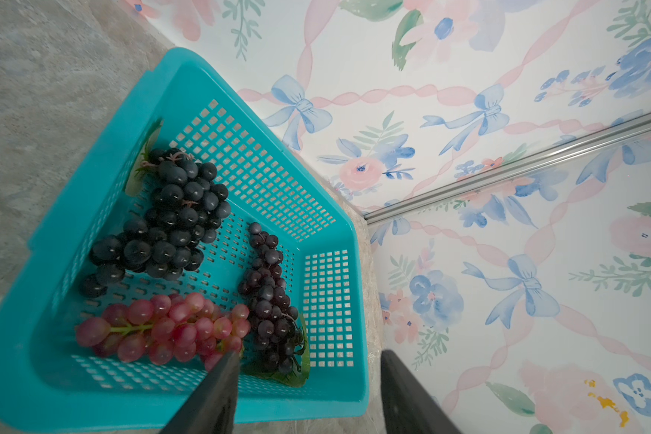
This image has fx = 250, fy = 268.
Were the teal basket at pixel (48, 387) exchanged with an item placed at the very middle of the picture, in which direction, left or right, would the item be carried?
Left
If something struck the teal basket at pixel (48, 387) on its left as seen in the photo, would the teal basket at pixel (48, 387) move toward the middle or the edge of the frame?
The middle
